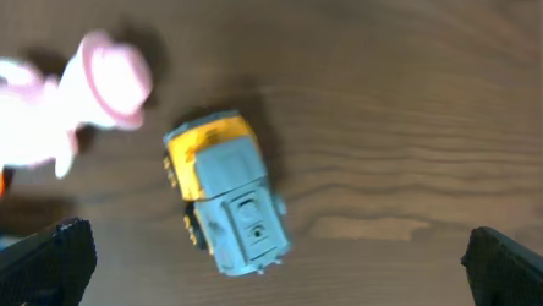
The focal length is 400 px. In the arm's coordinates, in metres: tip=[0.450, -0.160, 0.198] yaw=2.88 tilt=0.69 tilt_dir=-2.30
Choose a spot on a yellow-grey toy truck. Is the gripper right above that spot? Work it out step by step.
Yellow-grey toy truck: pixel (229, 211)
Where the gripper would land: (176, 202)
Offset right in the image ≈ 0.023 m
Offset up in the image ≈ -0.002 m
Image right, in the arm's axes = (cos(yaw), sin(yaw)) = (cos(2.88), sin(2.88)) = (-0.966, 0.259)
Image up, in the arm's axes = (-sin(yaw), cos(yaw)) = (-0.259, -0.966)
Move = offset right · image right + offset up · image up = 0.023 · (-0.966, 0.259) + (-0.002) · (-0.259, -0.966) = (-0.022, 0.008) m
Target = tip + move = (0.450, -0.160) + (-0.022, 0.008) = (0.428, -0.152) m
Length of the move = √((-0.022)² + 0.008²) = 0.023 m
Lined up (within 0.02 m)? 0.023 ≥ 0.02, so no
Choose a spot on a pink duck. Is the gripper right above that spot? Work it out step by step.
Pink duck: pixel (54, 110)
Where the gripper would land: (176, 202)
Offset right in the image ≈ -0.079 m
Offset up in the image ≈ 0.056 m
Image right, in the arm's axes = (cos(yaw), sin(yaw)) = (cos(2.88), sin(2.88)) = (-0.966, 0.259)
Image up, in the arm's axes = (-sin(yaw), cos(yaw)) = (-0.259, -0.966)
Move = offset right · image right + offset up · image up = -0.079 · (-0.966, 0.259) + 0.056 · (-0.259, -0.966) = (0.062, -0.075) m
Target = tip + move = (0.450, -0.160) + (0.062, -0.075) = (0.512, -0.235) m
Length of the move = √(0.062² + (-0.075)²) = 0.097 m
Lined up (within 0.02 m)? 0.097 ≥ 0.02, so no
